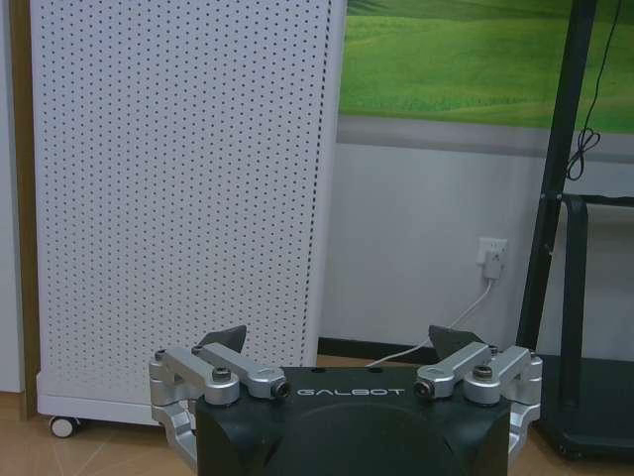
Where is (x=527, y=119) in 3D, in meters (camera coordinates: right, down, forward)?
(0.629, -0.372, 1.161)

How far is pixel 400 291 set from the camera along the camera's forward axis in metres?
1.262

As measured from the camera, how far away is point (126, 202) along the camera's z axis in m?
0.718

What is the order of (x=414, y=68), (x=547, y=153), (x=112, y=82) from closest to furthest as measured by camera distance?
(x=112, y=82) → (x=547, y=153) → (x=414, y=68)

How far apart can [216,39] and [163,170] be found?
246 mm

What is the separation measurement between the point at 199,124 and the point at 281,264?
0.950 ft

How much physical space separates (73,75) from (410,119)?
871 mm

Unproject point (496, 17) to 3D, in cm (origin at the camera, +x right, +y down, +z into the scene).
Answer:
(52.1, -65.8, 112.3)

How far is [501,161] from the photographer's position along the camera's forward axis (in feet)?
3.880

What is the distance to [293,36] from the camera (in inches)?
26.11

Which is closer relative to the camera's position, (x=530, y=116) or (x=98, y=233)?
(x=98, y=233)

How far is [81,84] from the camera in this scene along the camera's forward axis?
2.263 ft

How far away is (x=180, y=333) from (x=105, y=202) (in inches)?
11.13

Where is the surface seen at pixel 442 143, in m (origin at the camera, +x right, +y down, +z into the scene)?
(0.379, -0.306, 1.185)

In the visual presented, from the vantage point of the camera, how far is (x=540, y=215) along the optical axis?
108.1 cm

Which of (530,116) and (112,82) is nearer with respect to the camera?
(112,82)

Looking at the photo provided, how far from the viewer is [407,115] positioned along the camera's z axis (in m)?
1.178

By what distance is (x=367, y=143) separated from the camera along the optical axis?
119.7 centimetres

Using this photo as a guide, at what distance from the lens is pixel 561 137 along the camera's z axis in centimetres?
103.2

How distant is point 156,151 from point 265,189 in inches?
8.29

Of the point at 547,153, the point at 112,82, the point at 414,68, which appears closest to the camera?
the point at 112,82

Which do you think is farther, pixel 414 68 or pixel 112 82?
pixel 414 68

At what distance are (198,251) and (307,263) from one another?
0.204 metres
